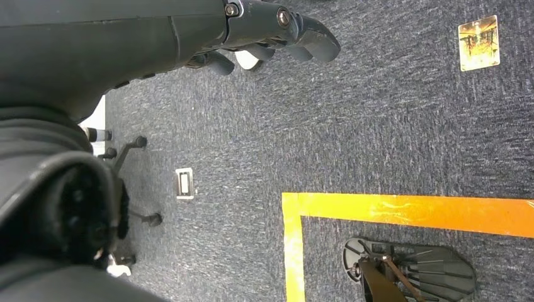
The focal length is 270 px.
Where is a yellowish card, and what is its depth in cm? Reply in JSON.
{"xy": [477, 31], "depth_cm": 44.6}
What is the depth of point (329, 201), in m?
0.635
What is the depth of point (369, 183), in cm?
57.0
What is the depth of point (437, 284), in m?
0.479
